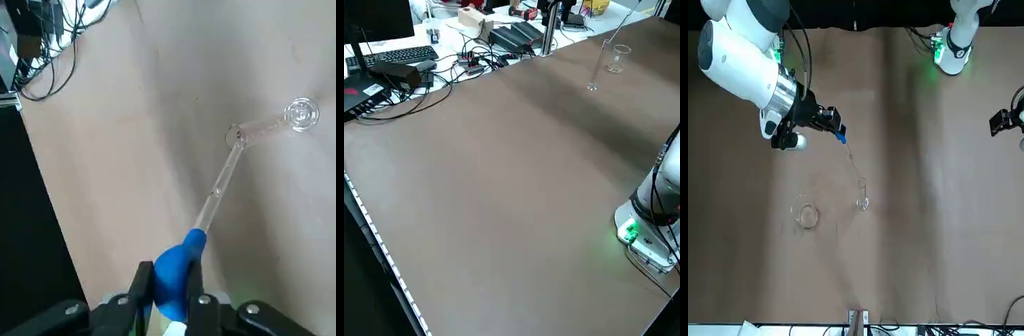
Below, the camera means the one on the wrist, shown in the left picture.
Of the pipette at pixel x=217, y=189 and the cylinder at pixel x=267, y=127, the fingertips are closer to the pipette.
